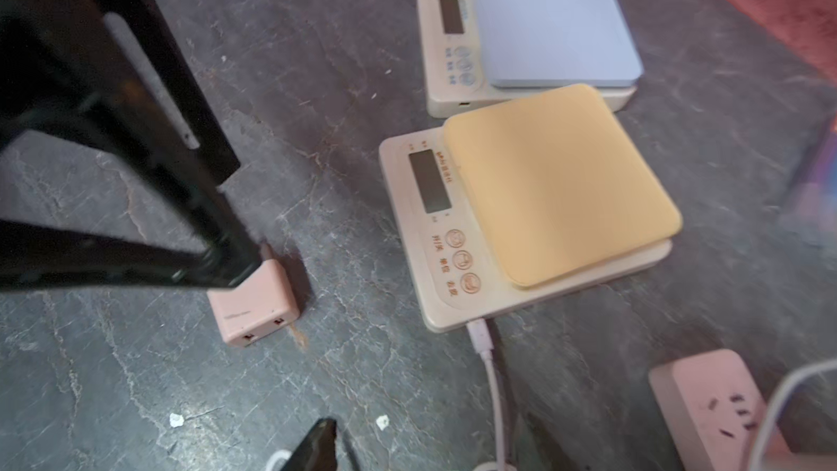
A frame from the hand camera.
### If a line-scan sensor read this frame column by column starting from the right edge, which would it capture first, the pink power strip at (711, 422) or the plug at (480, 338)?
The pink power strip.

### If you slide a sheet of paper up over the printed photo from its bottom edge, which of the pink power strip at (711, 422) or the plug at (480, 338) gets hidden first?
The pink power strip.

### If a vertical crop line were drawn between the pink power strip at (711, 422) and the plug at (480, 338), which side, right or left, should you keep to retain the pink power strip at (711, 422)?
Right.

